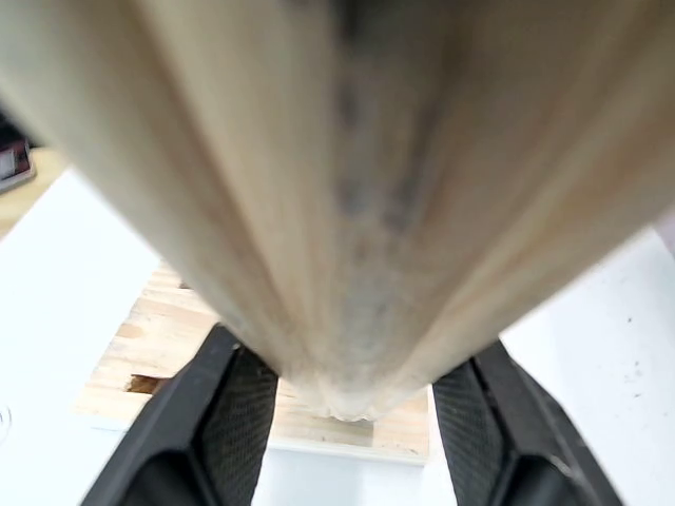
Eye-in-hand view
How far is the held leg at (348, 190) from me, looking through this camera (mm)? 45 mm
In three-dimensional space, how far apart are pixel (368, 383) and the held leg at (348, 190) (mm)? 49 mm
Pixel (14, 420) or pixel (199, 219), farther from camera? pixel (14, 420)
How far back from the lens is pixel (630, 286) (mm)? 266 mm
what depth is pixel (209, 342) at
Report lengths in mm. 70 mm
